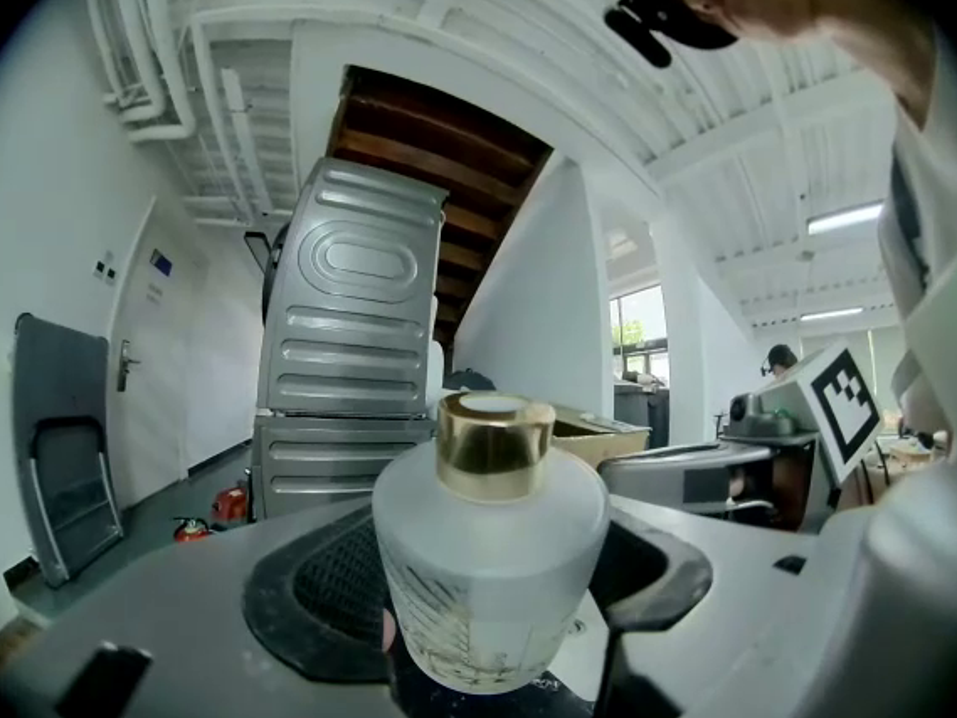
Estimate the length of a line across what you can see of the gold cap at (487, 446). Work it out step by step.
Physical size ≈ 3.2 cm
Endpoints: (436, 441), (546, 452)
Size in the image = √((546 − 436)² + (452 − 441)²) = 111 px
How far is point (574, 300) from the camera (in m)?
1.25
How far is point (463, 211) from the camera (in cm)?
155.3
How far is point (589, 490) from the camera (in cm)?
7.4
